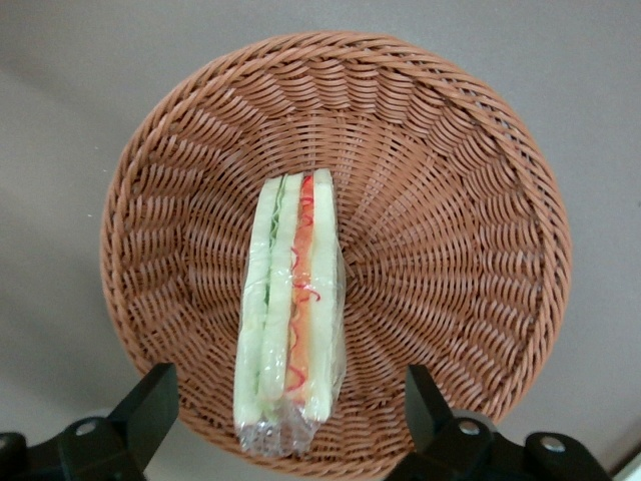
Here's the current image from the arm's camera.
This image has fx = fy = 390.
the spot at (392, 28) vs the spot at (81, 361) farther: spot at (81, 361)
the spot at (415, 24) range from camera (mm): 253
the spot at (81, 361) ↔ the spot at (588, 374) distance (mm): 418
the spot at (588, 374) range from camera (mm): 301
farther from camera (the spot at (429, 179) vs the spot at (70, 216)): spot at (70, 216)
